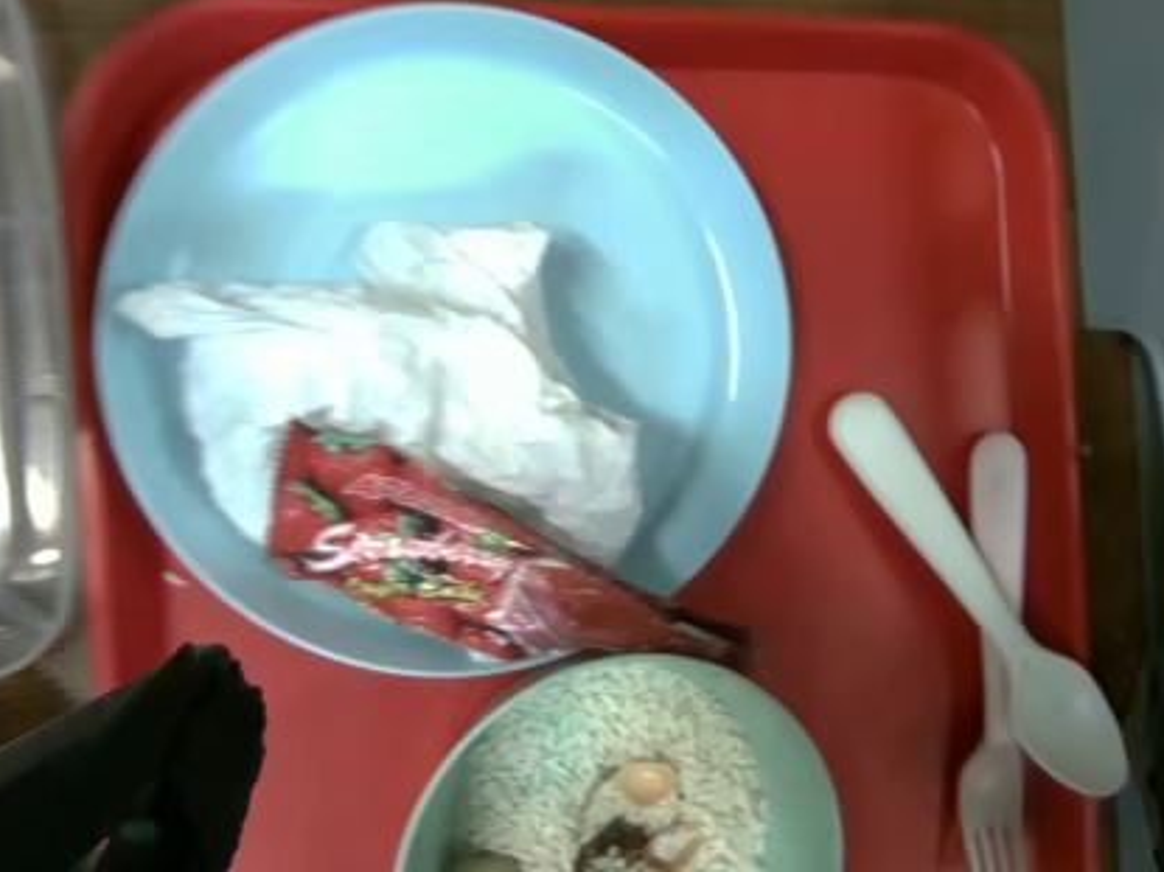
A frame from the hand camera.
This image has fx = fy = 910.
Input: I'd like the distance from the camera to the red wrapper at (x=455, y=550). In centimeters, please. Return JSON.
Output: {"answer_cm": 24}
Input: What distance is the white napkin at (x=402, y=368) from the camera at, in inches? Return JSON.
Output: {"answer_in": 9}
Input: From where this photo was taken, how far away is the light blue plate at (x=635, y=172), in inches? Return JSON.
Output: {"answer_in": 11}
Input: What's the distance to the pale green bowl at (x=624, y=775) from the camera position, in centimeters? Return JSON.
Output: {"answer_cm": 27}
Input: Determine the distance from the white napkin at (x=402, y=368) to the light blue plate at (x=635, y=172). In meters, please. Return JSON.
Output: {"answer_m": 0.10}
